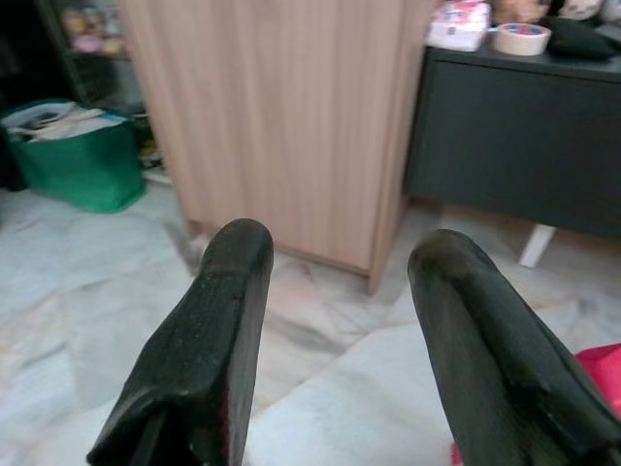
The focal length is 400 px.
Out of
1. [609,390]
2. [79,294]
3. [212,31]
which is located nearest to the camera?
[609,390]

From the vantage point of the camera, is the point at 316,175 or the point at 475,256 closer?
the point at 475,256

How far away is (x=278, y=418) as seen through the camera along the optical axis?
2.662 feet

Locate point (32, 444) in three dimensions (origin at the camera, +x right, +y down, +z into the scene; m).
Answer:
(-0.563, 0.430, 0.787)

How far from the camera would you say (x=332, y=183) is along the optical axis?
862 millimetres

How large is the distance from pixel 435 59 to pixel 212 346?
0.848 meters

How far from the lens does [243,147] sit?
891 mm

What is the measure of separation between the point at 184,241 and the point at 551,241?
1147 millimetres

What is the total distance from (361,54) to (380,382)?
2.207ft

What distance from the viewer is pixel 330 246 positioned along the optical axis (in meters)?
0.997

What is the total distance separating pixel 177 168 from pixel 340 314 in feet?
1.871

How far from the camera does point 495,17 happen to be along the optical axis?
89.1cm

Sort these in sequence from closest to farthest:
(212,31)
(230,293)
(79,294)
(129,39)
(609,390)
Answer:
(230,293)
(609,390)
(212,31)
(129,39)
(79,294)

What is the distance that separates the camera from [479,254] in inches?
3.32

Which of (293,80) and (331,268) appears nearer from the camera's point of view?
(293,80)

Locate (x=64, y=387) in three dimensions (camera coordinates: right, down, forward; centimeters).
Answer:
(-55.2, 35.0, 86.9)

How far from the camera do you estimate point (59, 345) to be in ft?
3.110

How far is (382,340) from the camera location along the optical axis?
3.121 ft

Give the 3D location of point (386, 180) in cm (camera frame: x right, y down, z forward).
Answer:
(15.4, -10.6, 80.3)

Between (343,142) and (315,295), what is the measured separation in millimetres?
449

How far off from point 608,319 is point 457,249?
1174mm

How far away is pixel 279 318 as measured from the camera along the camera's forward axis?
0.998 metres

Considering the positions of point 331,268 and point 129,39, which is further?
point 331,268
